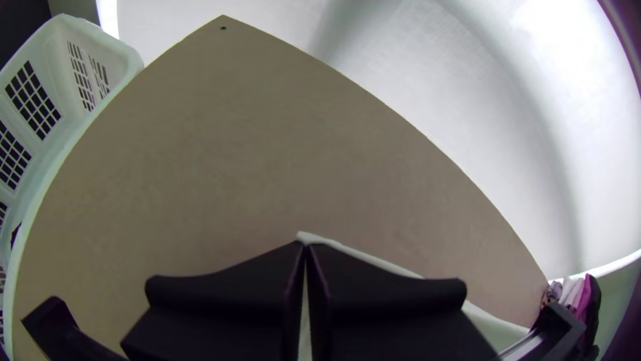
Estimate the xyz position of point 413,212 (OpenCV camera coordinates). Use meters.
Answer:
(0.105, 0.027, 0.203)

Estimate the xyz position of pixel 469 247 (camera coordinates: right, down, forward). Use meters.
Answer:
(0.201, 0.076, 0.221)

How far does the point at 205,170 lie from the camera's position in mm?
153

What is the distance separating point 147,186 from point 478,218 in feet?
1.193

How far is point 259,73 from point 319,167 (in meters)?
0.106

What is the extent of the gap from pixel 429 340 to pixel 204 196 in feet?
0.487

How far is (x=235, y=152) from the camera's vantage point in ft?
0.539

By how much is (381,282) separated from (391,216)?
153mm

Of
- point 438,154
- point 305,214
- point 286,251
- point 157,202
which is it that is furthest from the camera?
point 438,154

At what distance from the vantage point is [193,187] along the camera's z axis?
0.146 meters

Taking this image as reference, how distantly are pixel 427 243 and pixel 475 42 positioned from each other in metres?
0.243

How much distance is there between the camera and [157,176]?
5.46 inches

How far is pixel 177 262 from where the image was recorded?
0.415ft

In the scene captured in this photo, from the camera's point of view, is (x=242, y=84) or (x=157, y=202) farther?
(x=242, y=84)

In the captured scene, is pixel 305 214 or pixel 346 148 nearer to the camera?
pixel 305 214

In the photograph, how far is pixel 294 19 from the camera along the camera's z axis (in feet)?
0.835

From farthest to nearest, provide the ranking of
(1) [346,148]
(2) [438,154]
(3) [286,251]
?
(2) [438,154] → (1) [346,148] → (3) [286,251]

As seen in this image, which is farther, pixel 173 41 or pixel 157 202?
pixel 173 41

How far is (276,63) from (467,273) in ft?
1.038

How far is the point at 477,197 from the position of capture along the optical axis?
257 mm

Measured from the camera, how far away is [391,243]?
18.4 centimetres

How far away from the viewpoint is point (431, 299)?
0.039 meters

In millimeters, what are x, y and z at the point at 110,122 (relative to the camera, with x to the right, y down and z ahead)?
(-160, -52, 135)
